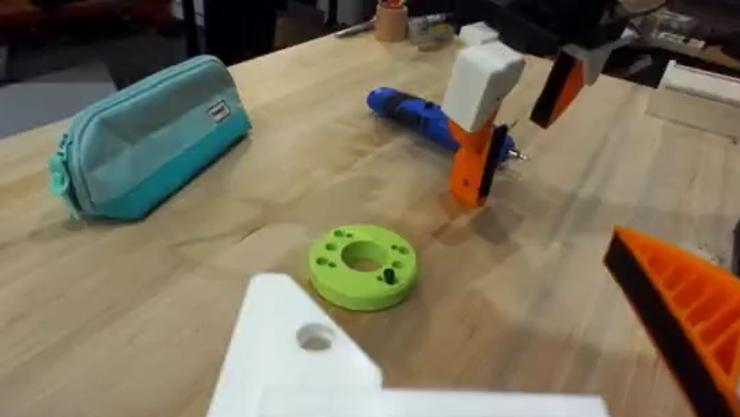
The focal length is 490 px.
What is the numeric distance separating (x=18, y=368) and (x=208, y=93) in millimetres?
309

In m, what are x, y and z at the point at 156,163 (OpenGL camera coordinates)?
(-0.200, 0.042, -0.468)

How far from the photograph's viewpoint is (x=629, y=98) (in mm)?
811

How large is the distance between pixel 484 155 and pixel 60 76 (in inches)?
52.02

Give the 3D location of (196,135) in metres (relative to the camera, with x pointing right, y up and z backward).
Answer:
(-0.178, 0.075, -0.512)

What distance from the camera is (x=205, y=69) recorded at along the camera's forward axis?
52.1cm

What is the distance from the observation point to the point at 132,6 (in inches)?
61.43

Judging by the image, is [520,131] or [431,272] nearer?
[431,272]

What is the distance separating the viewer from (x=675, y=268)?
0.135 meters

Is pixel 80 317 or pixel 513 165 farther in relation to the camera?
pixel 513 165

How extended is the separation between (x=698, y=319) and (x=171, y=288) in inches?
14.09

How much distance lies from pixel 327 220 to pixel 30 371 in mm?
253

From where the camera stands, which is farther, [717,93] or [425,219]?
[717,93]

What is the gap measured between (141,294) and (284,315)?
0.312m

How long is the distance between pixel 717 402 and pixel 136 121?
460 millimetres

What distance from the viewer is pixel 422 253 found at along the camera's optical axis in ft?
1.462

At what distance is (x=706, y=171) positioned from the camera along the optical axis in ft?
2.033

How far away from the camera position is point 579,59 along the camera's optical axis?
1.201ft

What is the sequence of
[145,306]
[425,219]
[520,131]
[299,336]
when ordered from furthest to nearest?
[520,131] → [425,219] → [145,306] → [299,336]

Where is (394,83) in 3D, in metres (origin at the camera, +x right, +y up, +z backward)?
(0.039, 0.196, -0.778)

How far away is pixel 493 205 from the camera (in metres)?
0.519

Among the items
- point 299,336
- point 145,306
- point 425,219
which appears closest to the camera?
point 299,336

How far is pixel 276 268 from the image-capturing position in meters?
0.415
